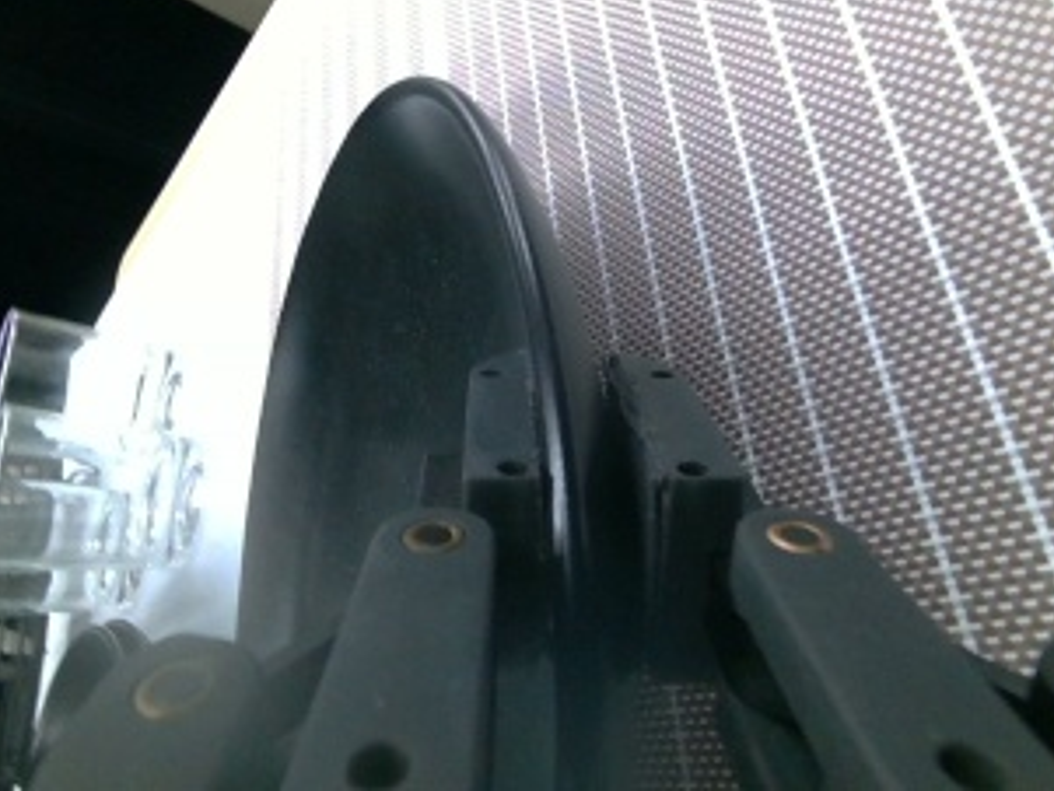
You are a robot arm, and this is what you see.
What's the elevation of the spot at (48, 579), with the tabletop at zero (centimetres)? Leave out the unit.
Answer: 4.3
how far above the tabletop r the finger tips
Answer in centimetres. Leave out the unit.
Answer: 3.8
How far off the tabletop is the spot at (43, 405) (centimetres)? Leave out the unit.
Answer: 6.3
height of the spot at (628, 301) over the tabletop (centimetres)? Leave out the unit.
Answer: 0.0
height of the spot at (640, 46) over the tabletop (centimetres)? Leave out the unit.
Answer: 0.0
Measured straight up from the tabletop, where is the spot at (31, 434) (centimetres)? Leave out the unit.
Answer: 6.6
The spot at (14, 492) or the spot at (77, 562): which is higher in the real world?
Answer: spot at (14, 492)
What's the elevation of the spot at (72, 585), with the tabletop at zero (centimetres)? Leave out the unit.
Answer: 3.1
